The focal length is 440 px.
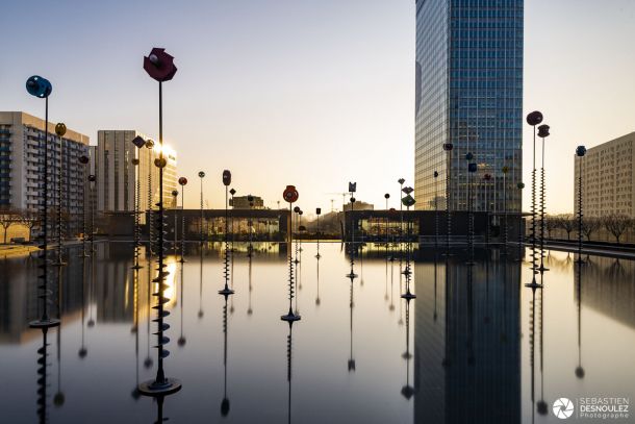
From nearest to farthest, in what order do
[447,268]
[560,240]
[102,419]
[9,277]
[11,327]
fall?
[102,419] → [11,327] → [9,277] → [447,268] → [560,240]

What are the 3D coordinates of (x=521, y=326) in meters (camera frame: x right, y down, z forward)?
(7.66, 4.31, 16.72)

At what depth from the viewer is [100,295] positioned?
2278 centimetres

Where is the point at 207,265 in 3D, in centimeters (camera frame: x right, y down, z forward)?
(-945, 457, 3825)

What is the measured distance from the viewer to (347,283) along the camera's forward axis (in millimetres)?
28078

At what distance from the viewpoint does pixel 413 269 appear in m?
35.8

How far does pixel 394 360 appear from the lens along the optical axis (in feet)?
41.5

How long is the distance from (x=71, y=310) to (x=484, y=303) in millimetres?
18593

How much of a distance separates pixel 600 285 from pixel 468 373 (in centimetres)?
2020

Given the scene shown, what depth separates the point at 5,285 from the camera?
83.8 ft

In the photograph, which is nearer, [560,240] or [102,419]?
[102,419]

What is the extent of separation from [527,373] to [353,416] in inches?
213

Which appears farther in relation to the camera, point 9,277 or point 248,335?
point 9,277

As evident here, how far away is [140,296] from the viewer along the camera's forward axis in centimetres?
2261

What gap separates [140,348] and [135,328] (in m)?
2.72

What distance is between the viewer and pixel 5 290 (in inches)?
951

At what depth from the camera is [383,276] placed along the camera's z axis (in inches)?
1242

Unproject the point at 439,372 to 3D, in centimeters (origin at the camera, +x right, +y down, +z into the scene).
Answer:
(321, 420, 1166)

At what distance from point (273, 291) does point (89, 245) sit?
1948 inches

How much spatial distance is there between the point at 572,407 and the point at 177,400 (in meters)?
8.60

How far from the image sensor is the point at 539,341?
14.7 metres

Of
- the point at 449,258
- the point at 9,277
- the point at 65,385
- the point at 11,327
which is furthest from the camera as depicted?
the point at 449,258

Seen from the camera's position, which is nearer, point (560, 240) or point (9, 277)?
point (9, 277)
